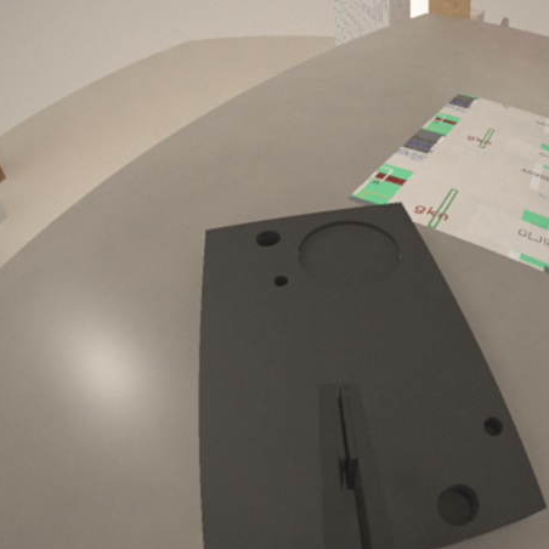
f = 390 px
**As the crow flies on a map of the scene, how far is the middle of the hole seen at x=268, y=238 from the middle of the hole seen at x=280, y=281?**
~34 millimetres

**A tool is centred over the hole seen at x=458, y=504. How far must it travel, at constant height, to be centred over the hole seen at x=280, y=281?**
~126 millimetres

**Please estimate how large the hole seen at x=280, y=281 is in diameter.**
~7 millimetres

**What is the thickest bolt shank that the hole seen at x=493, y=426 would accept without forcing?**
~8 millimetres

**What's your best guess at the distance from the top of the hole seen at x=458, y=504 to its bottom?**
~11 millimetres

